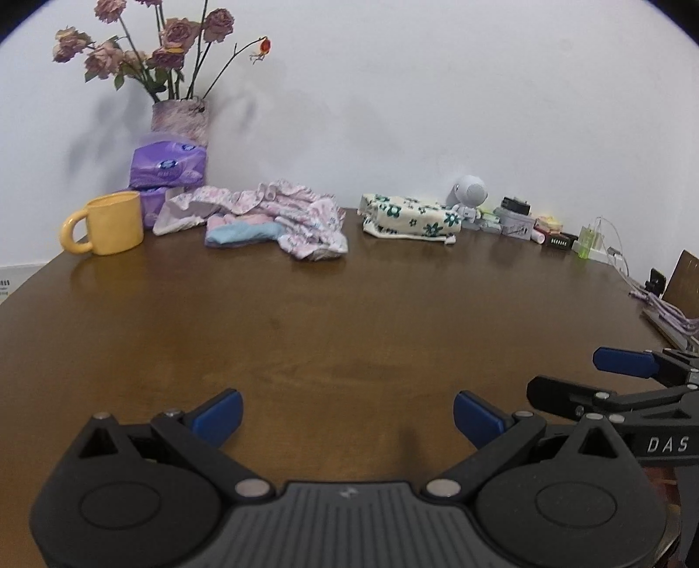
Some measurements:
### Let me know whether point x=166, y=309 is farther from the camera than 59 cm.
No

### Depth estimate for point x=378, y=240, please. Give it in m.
0.534 m.

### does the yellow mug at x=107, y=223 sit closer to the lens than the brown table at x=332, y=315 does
No

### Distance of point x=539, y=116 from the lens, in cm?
The camera is 66.8 cm from point x=539, y=116.

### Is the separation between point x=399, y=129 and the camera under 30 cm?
No

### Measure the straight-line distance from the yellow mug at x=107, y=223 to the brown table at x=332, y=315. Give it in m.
Somewhere around 0.359 m.

